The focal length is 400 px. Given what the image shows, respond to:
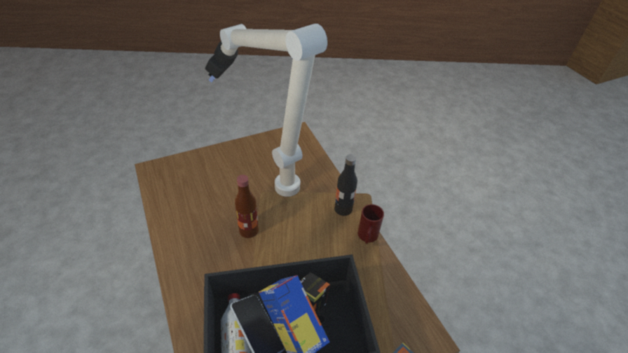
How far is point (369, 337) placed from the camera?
939 millimetres

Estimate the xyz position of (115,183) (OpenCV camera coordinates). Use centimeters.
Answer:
(-111.8, 4.1, 226.8)

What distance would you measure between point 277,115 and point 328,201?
1537 millimetres

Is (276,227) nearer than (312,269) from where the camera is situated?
No

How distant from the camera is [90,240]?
200.3 centimetres

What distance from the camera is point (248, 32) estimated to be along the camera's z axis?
3.782ft

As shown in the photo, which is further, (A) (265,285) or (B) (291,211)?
(B) (291,211)

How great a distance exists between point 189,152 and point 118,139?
1305 mm

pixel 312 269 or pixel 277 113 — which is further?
pixel 277 113

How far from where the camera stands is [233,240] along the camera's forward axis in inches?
47.92

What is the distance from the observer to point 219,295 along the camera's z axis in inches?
42.22

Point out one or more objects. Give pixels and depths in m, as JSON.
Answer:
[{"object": "bottle", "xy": [246, 209], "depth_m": 1.124}, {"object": "mug", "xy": [369, 225], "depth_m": 1.163}, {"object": "box", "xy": [294, 316], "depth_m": 0.865}]

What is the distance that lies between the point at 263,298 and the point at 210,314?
15.0 cm

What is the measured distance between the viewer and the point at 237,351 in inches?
36.25

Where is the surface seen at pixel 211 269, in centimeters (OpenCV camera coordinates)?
(-29.2, 26.4, 114.7)

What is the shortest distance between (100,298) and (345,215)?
1238 millimetres

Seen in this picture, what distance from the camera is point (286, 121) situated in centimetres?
111.3

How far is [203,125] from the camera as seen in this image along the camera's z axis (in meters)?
2.655
